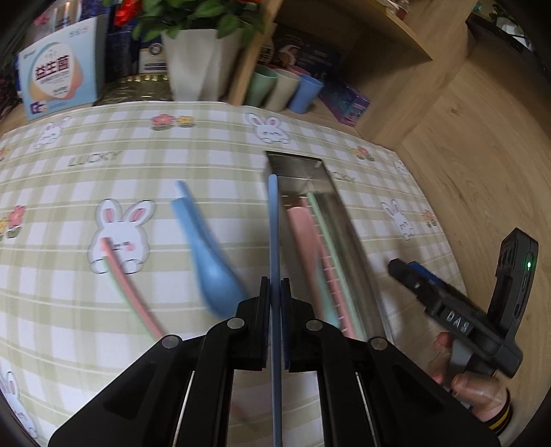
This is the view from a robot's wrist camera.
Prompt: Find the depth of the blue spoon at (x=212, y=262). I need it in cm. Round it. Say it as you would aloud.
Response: Twenty centimetres

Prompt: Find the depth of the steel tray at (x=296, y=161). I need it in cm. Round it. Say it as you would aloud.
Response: Thirty centimetres

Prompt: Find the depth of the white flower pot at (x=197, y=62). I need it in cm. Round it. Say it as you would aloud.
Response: Twenty-eight centimetres

